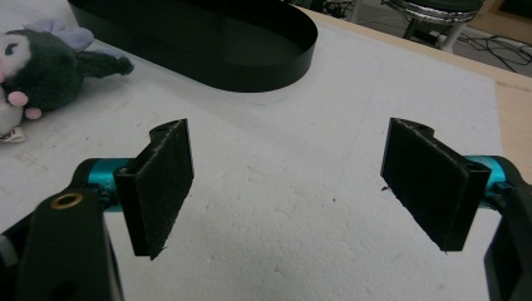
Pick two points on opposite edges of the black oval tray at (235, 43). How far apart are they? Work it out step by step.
Real size ~ 21.3 cm
Opposite edges: (113, 45), (314, 45)
Apparent size = 314 - 113 = 201 px
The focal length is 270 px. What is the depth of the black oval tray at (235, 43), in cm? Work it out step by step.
Depth = focal length * real size / apparent size = 270 * 21.3 / 201 = 28.6 cm
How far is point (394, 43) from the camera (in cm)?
38.1
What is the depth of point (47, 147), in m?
0.20
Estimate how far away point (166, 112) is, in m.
0.23
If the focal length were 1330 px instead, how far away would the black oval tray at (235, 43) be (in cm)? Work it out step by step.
Depth = focal length * real size / apparent size = 1330 * 21.3 / 201 = 140.9 cm
